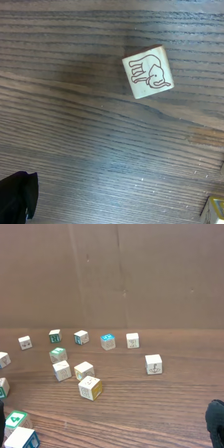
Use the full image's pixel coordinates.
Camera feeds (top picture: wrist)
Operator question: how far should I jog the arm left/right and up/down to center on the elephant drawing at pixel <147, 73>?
right 1.2 centimetres / up 3.5 centimetres
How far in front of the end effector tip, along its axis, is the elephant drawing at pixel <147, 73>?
~6.6 centimetres
